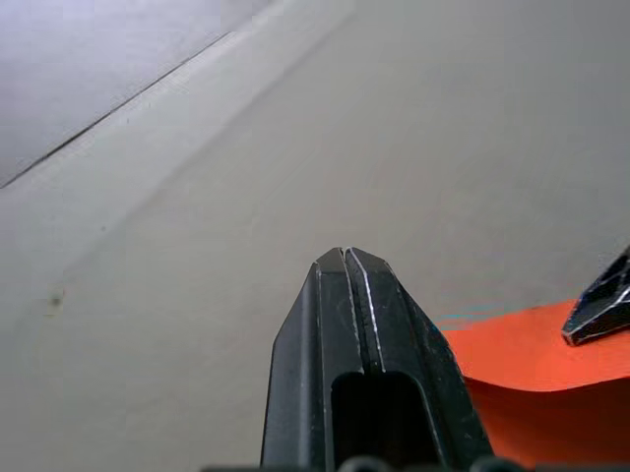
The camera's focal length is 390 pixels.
Does the spot at 187,74 sit beyond the 10 centimeters mark from the camera? Reply YES or NO.
Answer:
YES.
When you look at this photo, can you tell me which of the two, the spot at 528,442 or the spot at 264,21, is positioned farther away from the camera that took it?
Answer:
It's the spot at 264,21.
20 centimeters: is the spot at 257,285 farther than that from the camera? Reply YES or NO.
Answer:
NO.
The spot at 475,419 is how far from the camera?
Answer:
Close to 5.7 centimeters.
Depth-wise, the spot at 150,24 or the spot at 549,435: which comes first?
Answer:
The spot at 549,435, by the look of it.
Could you tell me how far apart the spot at 549,435 and the spot at 528,442 really are?
Answer:
About 0.6 centimeters apart.
